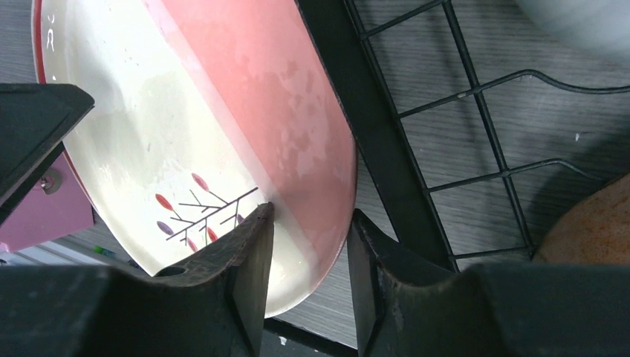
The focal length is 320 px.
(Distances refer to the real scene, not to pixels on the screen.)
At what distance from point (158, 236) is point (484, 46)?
217mm

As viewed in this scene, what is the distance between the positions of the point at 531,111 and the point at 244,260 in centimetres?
13.5

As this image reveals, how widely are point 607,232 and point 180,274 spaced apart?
126mm

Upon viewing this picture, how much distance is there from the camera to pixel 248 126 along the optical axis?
0.450 feet

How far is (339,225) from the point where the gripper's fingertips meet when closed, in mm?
20

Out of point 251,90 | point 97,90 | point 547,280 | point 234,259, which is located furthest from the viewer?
point 97,90

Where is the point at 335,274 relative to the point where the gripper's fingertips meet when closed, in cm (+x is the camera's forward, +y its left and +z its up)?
(6.6, -1.6, -4.7)

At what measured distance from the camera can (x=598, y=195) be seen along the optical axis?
11.2cm

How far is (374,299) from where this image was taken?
0.258 ft

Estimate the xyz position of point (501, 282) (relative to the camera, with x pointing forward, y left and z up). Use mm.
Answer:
(33, -19, -11)

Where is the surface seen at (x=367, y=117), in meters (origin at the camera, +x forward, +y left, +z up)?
(0.128, -0.020, 0.025)

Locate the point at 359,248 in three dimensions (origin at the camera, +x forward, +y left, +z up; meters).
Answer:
(0.105, -0.014, -0.022)

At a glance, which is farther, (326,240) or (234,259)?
(326,240)

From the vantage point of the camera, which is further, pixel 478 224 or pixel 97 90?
pixel 97 90

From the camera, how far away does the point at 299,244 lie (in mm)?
148

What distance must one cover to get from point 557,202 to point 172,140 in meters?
0.195

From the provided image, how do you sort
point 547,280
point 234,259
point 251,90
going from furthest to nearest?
point 251,90 → point 234,259 → point 547,280

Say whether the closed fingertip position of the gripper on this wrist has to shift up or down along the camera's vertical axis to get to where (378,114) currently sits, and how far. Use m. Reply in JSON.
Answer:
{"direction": "up", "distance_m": 0.044}

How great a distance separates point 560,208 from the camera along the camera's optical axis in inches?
5.79

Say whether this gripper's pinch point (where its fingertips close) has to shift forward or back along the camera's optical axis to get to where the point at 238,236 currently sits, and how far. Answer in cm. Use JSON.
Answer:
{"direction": "back", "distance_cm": 4.4}

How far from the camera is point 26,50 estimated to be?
0.859 feet

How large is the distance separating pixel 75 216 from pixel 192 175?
19.4 cm

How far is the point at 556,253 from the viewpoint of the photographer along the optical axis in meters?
0.117

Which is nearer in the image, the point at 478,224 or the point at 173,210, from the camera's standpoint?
the point at 478,224

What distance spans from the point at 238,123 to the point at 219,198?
5.4 cm

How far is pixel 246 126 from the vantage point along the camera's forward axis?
13.8 centimetres

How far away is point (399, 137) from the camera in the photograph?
0.150 m
